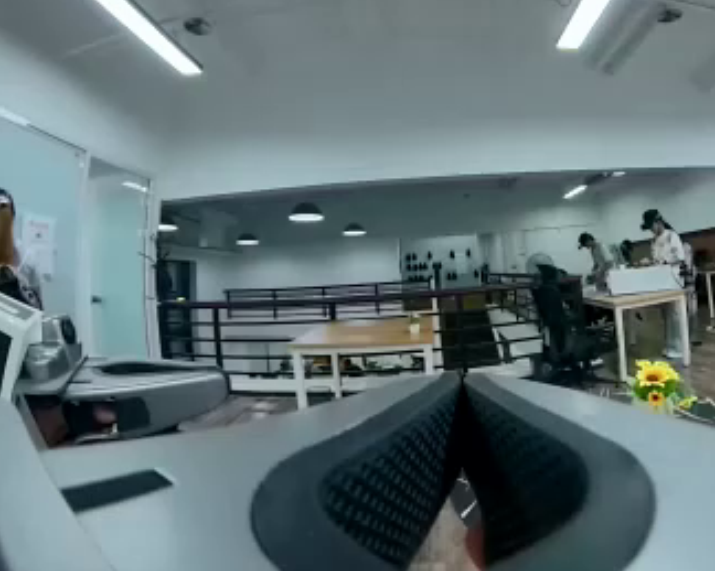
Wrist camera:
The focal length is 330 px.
- Tell me the distance from the viewpoint to the spot at pixel (550, 106). A rough figure will do. Answer in a sentence.
- It's roughly 2.9 m from the lens.
- I'm trying to figure out if the spot at pixel (175, 192) or the spot at pixel (422, 16) is closer to the camera. Which? Answer in a sentence.
- The spot at pixel (422, 16) is the nearer one.
- Which one is closer up, the spot at pixel (250, 408) or the spot at pixel (173, 197)? Answer in a sentence.
- The spot at pixel (250, 408) sits closer.
